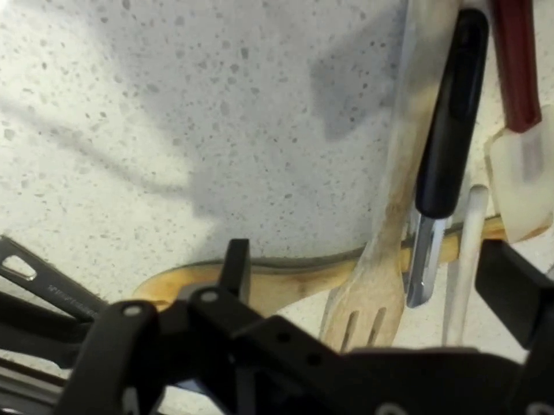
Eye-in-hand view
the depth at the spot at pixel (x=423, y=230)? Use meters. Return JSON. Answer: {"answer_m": 0.259}
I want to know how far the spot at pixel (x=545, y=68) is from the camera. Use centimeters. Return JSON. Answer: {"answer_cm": 24.2}
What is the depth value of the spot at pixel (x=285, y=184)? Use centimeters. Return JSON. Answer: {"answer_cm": 24.4}
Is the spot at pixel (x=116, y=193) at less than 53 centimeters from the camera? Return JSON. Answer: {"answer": true}
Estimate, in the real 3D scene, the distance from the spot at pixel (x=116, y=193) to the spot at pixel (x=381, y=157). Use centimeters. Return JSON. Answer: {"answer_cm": 14.9}
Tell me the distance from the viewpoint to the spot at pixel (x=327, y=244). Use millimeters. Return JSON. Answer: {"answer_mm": 279}
